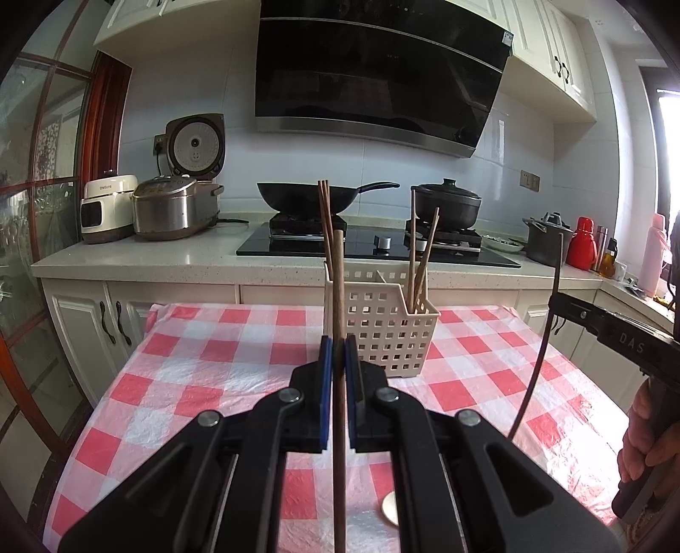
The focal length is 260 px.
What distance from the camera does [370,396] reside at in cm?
8.0

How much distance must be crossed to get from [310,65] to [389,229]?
69.0 centimetres

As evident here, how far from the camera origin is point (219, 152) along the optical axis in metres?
0.834

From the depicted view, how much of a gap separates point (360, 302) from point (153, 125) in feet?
4.038

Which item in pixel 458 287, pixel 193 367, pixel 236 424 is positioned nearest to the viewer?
pixel 236 424

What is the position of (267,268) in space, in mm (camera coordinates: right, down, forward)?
(-137, -23, 495)

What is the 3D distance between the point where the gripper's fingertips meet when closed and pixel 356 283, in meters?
0.166

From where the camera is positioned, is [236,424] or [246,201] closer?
[236,424]

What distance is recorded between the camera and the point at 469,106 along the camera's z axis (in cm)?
77.6

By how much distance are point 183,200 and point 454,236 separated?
0.829m

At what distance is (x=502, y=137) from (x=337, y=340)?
1462 millimetres

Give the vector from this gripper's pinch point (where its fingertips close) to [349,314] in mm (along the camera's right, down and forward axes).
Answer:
(12, 5, 176)

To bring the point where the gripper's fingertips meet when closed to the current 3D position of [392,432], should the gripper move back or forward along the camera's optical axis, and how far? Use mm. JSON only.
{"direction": "back", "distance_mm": 64}

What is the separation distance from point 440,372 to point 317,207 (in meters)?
0.517

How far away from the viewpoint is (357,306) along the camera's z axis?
11.96 inches

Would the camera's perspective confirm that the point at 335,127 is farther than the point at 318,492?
Yes

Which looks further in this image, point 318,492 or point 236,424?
point 318,492

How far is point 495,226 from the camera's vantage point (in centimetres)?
119.7

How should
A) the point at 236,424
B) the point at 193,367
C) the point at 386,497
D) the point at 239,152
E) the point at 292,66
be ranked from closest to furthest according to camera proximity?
the point at 236,424
the point at 386,497
the point at 193,367
the point at 292,66
the point at 239,152

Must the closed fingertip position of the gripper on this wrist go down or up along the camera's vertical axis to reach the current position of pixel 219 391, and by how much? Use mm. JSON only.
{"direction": "down", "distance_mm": 112}

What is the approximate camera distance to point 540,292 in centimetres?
65.1

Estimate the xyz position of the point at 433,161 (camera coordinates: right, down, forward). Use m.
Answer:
(0.424, -0.532, 1.041)

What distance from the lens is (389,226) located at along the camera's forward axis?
1098mm

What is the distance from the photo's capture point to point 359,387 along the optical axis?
0.082 metres

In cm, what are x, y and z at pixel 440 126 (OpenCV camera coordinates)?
(40.3, -60.7, 85.9)

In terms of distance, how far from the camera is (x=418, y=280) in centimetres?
36.5

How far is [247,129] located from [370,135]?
0.494m
